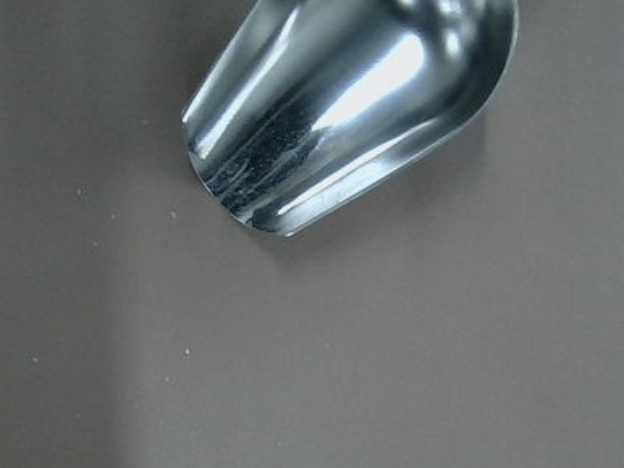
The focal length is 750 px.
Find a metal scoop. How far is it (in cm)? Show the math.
Location: (372, 50)
Edge pixels: (259, 1), (449, 136)
Span in the image = √((449 - 259)² + (136 - 1)²) = 233 px
Physical span ≈ 9.3 cm
Distance from the camera = focal length × physical span / span in the image = 750 × 9.3 / 233 = 29.9 cm
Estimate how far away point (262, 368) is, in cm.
34.3
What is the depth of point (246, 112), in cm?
31.2
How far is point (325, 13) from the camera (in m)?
0.300
